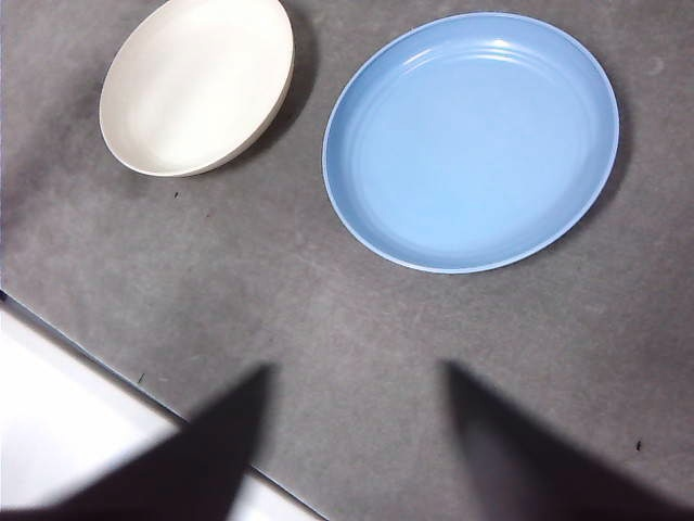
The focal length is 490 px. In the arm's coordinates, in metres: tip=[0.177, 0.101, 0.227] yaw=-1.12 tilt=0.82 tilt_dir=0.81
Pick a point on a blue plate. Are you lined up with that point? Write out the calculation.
Blue plate: pixel (471, 141)
Spot straight below the gripper: (474, 425)
Offset right in the picture ≈ 0.017 m
Offset up in the picture ≈ 0.197 m
Picture right, in the arm's axes = (cos(yaw), sin(yaw)) = (cos(-1.12), sin(-1.12)) = (0.436, -0.900)
Picture up, in the arm's axes = (-sin(yaw), cos(yaw)) = (0.900, 0.436)
Move = offset right × picture right + offset up × picture up = 0.017 × (0.436, -0.900) + 0.197 × (0.900, 0.436) = (0.185, 0.071) m
New position = tip + move = (0.177, 0.101) + (0.185, 0.071) = (0.362, 0.172) m
Length of the move = √(0.185² + 0.071²) = 0.198 m
Lined up (within 0.02 m)? 0.198 ≥ 0.02, so no
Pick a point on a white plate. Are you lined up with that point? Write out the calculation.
White plate: pixel (196, 84)
Spot straight below the gripper: (474, 425)
Offset right in the picture ≈ -0.227 m
Offset up in the picture ≈ 0.307 m
Picture right, in the arm's axes = (cos(yaw), sin(yaw)) = (cos(-1.12), sin(-1.12)) = (0.436, -0.900)
Picture up, in the arm's axes = (-sin(yaw), cos(yaw)) = (0.900, 0.436)
Move = offset right × picture right + offset up × picture up = -0.227 × (0.436, -0.900) + 0.307 × (0.900, 0.436) = (0.177, 0.338) m
New position = tip + move = (0.177, 0.101) + (0.177, 0.338) = (0.354, 0.439) m
Length of the move = √(0.177² + 0.338²) = 0.382 m
Lined up (within 0.02 m)? 0.382 ≥ 0.02, so no
